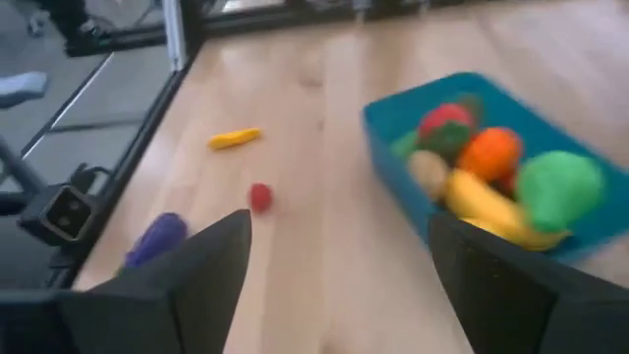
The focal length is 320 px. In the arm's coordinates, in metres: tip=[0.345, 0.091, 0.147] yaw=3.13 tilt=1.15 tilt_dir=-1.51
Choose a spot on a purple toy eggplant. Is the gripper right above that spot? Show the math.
Purple toy eggplant: at (164, 235)
Going straight down, the gripper lands: below the image
Offset right in the image ≈ -0.172 m
Offset up in the image ≈ 0.106 m
Image right, in the arm's axes = (cos(yaw), sin(yaw)) = (cos(3.13), sin(3.13)) = (-1.000, 0.012)
Image up, in the arm's axes = (-sin(yaw), cos(yaw)) = (-0.012, -1.000)
Move = offset right × image right + offset up × image up = -0.172 × (-1.000, 0.012) + 0.106 × (-0.012, -1.000) = (0.171, -0.108) m
Goal = tip + move = (0.345, 0.091) + (0.171, -0.108) = (0.516, -0.017) m
Distance to move = √(0.171² + (-0.108)²) = 0.202 m
Lined up (within 0.02 m)? 0.202 ≥ 0.02, so no
